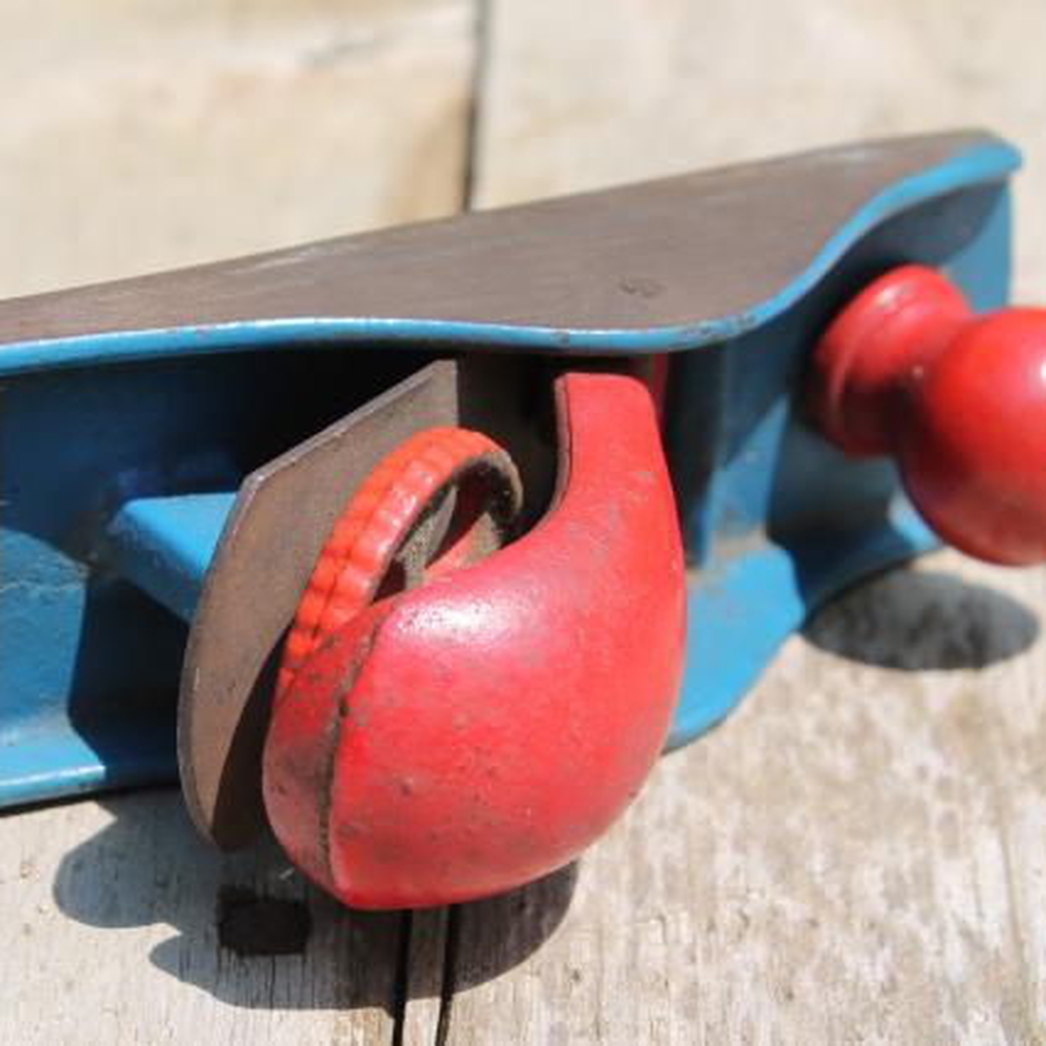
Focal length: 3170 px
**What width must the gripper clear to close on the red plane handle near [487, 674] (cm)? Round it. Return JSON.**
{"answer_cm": 4}

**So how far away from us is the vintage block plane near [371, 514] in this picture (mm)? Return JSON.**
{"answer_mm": 316}

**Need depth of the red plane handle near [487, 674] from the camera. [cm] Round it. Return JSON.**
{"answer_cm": 30}

